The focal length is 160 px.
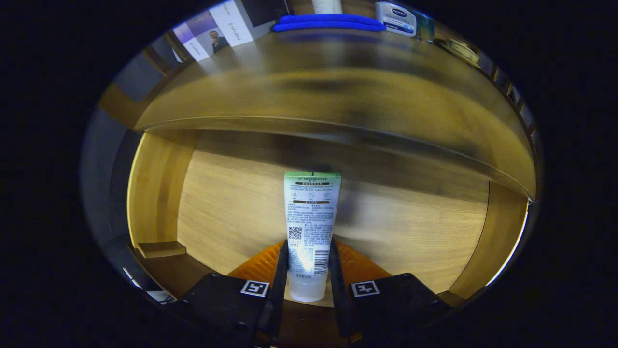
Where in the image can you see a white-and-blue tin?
(396, 19)

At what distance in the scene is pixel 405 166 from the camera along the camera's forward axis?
0.538 feet

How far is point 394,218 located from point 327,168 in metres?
0.101

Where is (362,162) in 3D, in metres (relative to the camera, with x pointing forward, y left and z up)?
(0.172, -0.056, 0.023)

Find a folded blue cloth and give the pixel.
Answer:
[328, 23]

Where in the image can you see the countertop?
(314, 92)

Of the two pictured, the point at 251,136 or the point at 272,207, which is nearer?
the point at 272,207

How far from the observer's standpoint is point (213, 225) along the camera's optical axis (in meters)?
0.180

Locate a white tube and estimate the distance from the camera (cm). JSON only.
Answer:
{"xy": [310, 217], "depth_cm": 11.1}

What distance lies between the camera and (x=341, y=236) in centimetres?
15.8

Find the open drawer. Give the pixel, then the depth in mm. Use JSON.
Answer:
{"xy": [222, 203], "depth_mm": 186}

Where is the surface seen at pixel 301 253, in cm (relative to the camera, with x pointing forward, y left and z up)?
(11.4, 0.9, -6.7)

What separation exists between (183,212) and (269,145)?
19.5 cm

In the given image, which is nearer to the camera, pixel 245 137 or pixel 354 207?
pixel 354 207

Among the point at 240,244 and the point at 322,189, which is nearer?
the point at 322,189

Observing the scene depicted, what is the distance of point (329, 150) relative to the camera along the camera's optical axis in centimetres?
18.1

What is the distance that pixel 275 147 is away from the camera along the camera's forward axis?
0.191 m

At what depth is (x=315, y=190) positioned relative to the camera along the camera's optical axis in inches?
4.21

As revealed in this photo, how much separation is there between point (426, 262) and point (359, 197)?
0.139 meters

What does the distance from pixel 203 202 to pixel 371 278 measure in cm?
23.1

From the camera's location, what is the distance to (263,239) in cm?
16.7

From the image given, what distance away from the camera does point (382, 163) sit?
169mm
